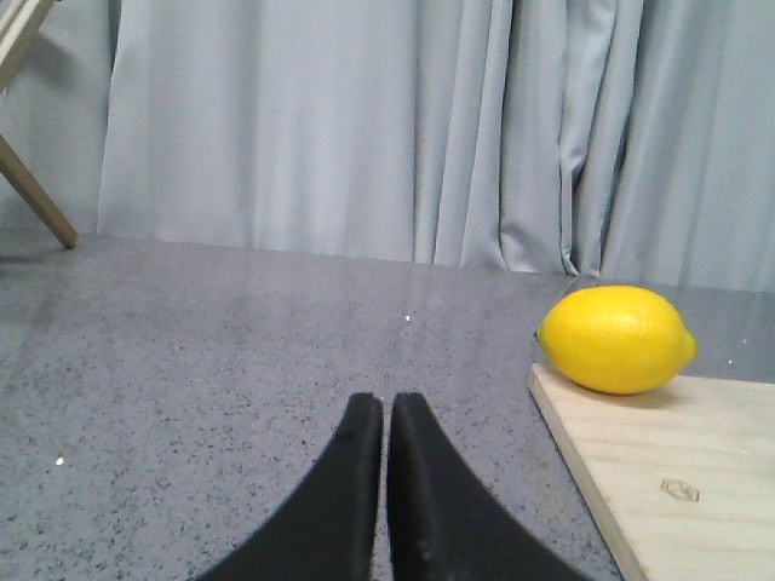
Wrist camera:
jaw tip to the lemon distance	26 centimetres
